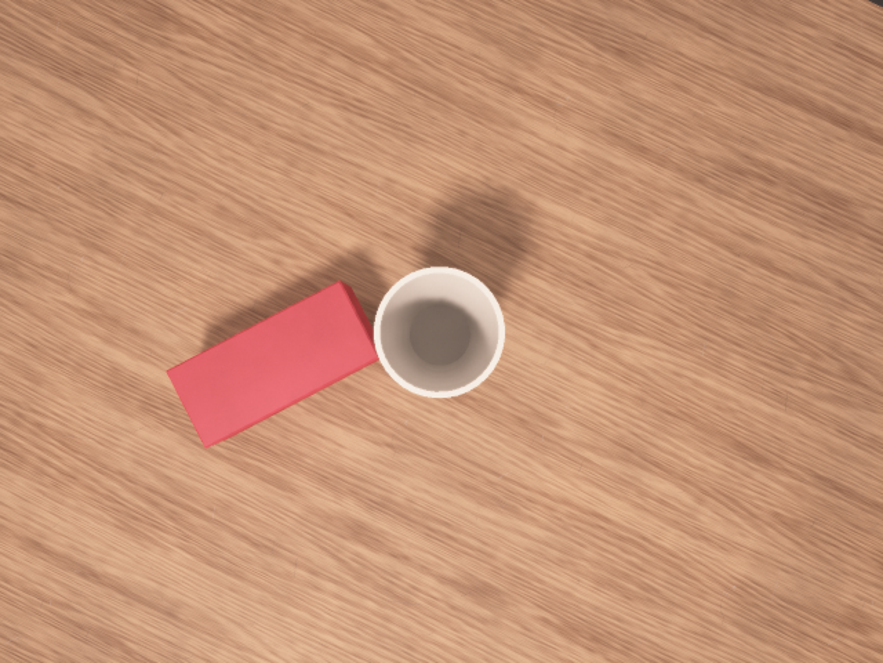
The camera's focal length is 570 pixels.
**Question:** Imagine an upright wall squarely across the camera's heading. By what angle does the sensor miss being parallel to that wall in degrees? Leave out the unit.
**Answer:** 89

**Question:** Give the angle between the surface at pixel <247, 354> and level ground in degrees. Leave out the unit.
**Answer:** 0

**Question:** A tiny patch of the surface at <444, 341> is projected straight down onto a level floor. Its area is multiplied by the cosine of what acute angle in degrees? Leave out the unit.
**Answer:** 0

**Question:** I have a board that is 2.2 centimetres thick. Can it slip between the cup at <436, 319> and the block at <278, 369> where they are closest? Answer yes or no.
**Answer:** no

